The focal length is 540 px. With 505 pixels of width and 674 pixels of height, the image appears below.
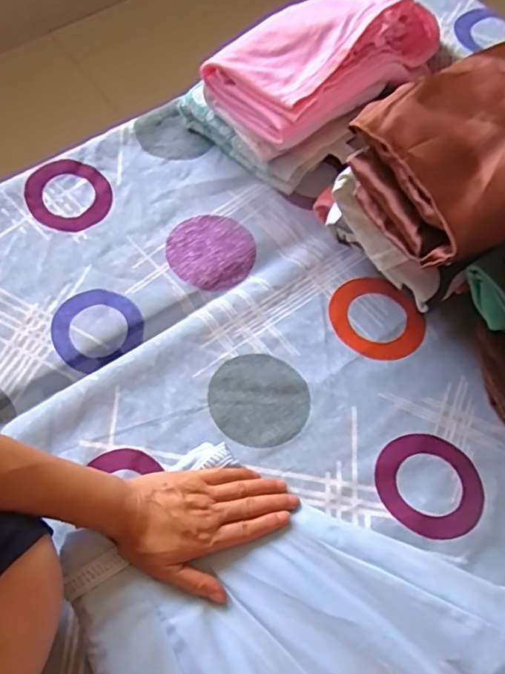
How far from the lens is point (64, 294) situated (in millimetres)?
546

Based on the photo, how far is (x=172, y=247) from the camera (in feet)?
1.91

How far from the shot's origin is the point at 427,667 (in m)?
0.40

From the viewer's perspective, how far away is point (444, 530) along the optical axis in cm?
46.1

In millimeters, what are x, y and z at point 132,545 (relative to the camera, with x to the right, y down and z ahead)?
(-95, 167, 396)

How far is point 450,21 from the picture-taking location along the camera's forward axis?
70.1 centimetres

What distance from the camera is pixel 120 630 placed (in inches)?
14.79

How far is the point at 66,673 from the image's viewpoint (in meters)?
0.38

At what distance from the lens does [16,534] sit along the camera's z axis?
12.45 inches

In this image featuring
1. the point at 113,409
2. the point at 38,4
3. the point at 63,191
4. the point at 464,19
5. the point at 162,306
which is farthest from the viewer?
the point at 38,4

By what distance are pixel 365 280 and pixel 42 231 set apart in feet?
1.13

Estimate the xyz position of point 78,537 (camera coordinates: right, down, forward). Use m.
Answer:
(-0.139, 0.162, 0.397)

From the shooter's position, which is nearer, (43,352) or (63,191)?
(43,352)

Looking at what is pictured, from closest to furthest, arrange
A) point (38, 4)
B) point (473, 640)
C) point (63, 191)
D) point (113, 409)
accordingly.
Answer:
point (473, 640)
point (113, 409)
point (63, 191)
point (38, 4)

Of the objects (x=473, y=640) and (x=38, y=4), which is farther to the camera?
(x=38, y=4)

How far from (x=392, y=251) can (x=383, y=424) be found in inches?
6.14

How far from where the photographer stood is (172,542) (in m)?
0.40

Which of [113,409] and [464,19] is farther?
[464,19]

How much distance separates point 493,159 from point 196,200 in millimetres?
307

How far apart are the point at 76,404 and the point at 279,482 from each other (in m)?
0.20

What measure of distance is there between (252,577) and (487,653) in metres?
0.18

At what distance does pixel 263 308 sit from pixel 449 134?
21.6 cm

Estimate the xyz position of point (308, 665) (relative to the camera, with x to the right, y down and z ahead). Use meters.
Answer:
(0.043, 0.259, 0.394)
